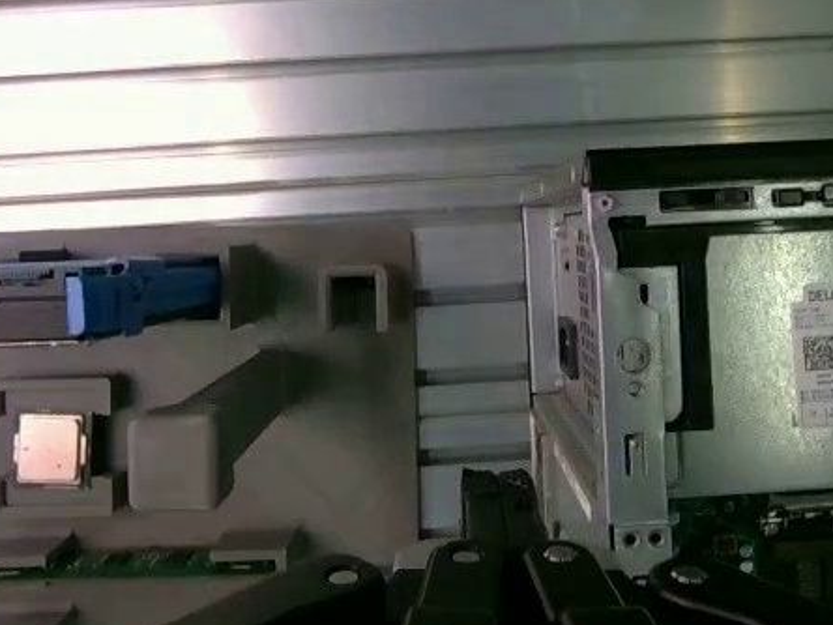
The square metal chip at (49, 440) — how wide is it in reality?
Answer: 0.034 m
